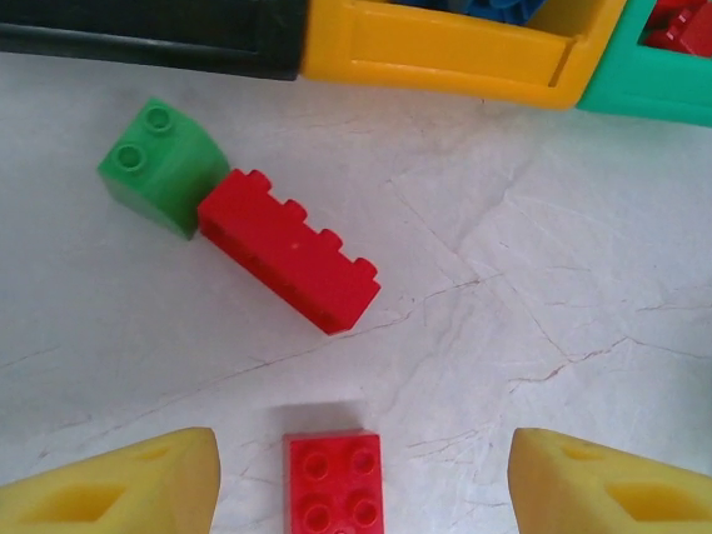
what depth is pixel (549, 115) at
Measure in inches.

9.7 in

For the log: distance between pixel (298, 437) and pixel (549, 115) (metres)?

0.194 m

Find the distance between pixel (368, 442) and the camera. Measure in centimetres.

16.9 cm

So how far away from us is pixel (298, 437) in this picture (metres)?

0.181 m

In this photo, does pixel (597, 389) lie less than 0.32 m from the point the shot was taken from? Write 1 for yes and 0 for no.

1

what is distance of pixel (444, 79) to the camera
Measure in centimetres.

19.2 cm

